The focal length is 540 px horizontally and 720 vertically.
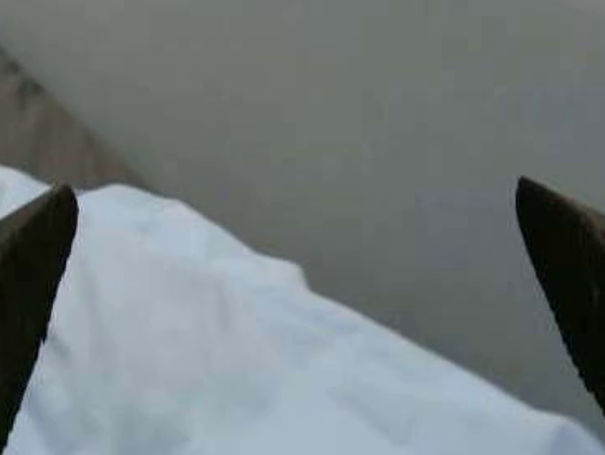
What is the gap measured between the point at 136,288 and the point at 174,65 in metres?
0.372

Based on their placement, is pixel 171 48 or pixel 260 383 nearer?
pixel 260 383

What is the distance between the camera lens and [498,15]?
0.472m

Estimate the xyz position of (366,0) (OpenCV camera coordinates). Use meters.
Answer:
(0.060, -0.162, 0.518)

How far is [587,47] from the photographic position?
0.449 m

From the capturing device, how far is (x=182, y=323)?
309 mm

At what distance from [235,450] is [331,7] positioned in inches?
14.14

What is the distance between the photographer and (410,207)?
0.537 metres

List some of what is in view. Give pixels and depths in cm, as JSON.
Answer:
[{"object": "blue cloth", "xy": [273, 434], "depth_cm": 29.8}]

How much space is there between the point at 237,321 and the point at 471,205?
27.3cm

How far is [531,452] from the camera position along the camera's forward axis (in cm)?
30.4

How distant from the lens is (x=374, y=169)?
0.546 metres

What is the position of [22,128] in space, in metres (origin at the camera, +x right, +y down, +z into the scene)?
(-0.330, -0.087, 0.604)

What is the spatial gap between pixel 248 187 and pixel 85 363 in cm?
36.7

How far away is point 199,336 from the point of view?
310 millimetres

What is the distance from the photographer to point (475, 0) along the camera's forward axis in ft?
1.567

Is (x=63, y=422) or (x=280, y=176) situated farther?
(x=280, y=176)

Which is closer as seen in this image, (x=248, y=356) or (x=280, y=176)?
(x=248, y=356)
